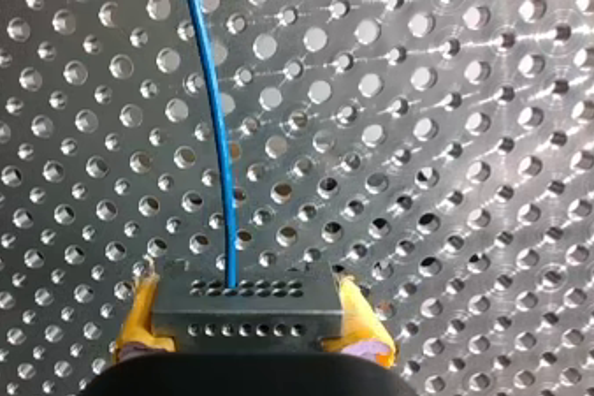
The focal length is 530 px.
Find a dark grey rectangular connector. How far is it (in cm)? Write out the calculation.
Location: (269, 315)
Opposite edges: (153, 306), (341, 311)
Size in the image = sqrt((341 - 153)^2 + (311 - 306)^2) = 188 px
True size ≈ 4.0 cm
Distance from the camera = focal length * true size / size in the image = 530 * 4.0 / 188 = 11.3 cm
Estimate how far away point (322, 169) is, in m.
0.225
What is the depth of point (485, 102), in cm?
21.0
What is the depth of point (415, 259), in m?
0.233
